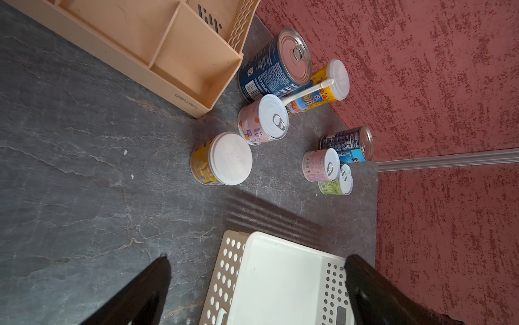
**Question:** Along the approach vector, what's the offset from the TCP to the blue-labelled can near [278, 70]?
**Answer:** Looks like 0.251 m.

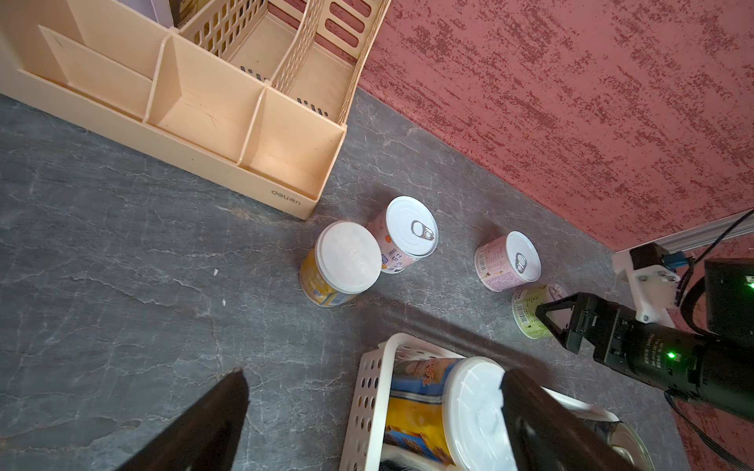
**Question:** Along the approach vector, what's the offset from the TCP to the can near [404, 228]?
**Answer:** Looks like 0.219 m.

